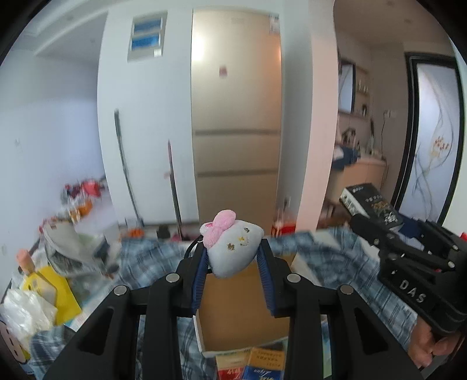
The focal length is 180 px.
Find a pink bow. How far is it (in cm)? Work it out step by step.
Location: (224, 219)
Edge pixels: (203, 241), (231, 210)
Size in pixels = √((231 − 203)² + (241 − 210)²) = 42 px
Actual size ≈ 2.8 cm
Depth = focal length × actual size ÷ size in pixels = 180 × 2.8 ÷ 42 = 12.0 cm
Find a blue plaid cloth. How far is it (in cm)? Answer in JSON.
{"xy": [146, 260], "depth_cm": 37.2}
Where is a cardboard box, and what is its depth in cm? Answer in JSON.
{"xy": [232, 318], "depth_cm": 27.9}
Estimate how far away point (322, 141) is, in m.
1.137
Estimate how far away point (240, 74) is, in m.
0.819
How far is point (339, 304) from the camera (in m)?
0.057
